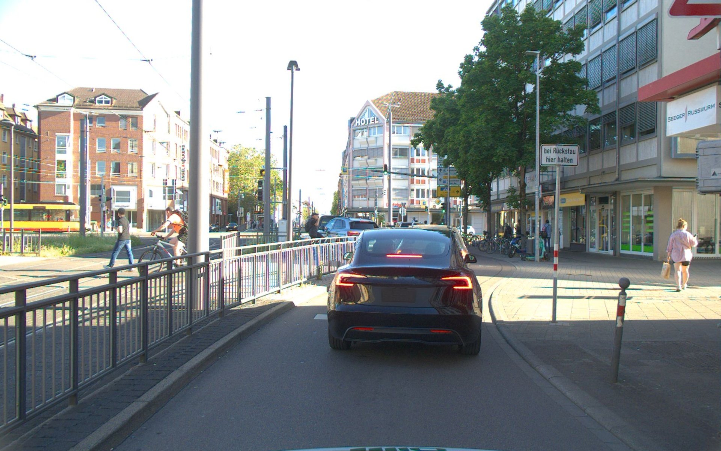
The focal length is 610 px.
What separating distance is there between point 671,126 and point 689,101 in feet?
1.55

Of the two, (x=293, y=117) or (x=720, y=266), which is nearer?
(x=293, y=117)

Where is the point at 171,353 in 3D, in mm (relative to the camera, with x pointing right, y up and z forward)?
(-2055, -1317, 6399)

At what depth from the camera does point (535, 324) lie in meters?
9.26

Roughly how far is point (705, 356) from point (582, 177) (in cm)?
2847

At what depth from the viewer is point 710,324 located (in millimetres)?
9141

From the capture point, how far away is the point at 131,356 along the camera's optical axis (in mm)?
5689

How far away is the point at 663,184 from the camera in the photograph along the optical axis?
2556 cm

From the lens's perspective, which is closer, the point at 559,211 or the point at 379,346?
the point at 379,346

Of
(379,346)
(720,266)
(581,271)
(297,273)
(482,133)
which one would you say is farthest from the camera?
(482,133)

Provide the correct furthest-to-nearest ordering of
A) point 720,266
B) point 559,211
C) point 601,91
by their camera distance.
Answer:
point 559,211 → point 601,91 → point 720,266

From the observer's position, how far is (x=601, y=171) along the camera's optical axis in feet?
103

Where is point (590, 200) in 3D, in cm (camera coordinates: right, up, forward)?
(1212, 111, 3283)

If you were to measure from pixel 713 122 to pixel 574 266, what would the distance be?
1446 centimetres

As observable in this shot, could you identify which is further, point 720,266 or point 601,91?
point 601,91

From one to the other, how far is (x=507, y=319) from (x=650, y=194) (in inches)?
911

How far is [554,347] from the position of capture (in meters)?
7.44

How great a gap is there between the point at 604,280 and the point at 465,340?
11667mm

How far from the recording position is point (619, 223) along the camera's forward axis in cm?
2928

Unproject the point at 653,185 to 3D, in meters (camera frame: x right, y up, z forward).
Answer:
(12.35, 1.50, 26.04)

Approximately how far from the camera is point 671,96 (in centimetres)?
929

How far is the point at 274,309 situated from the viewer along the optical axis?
9.69 meters

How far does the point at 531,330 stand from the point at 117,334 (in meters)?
5.75
